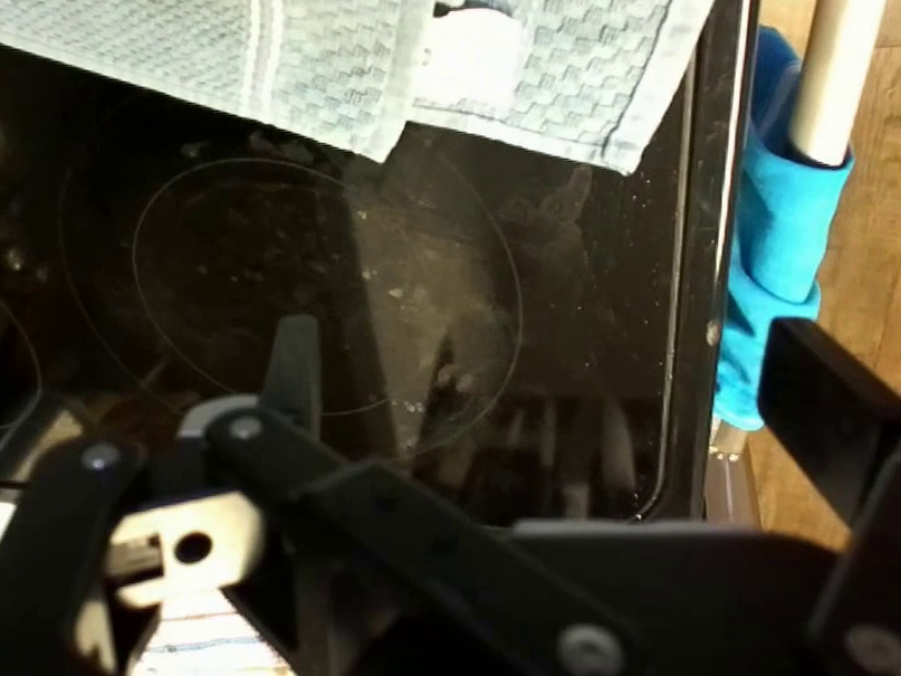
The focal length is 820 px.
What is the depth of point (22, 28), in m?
0.33
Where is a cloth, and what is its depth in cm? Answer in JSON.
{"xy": [786, 202], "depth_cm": 38.0}
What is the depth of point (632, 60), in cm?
28.3
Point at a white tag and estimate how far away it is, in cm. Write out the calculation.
Location: (469, 70)
Endpoints: (424, 53), (521, 60)
Span in the image = sqrt((521 - 424)^2 + (60 - 53)^2) = 97 px
Physical span: about 3.5 cm
Depth = focal length * physical span / span in the image = 820 * 3.5 / 97 = 29.6 cm
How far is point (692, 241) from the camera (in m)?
0.33
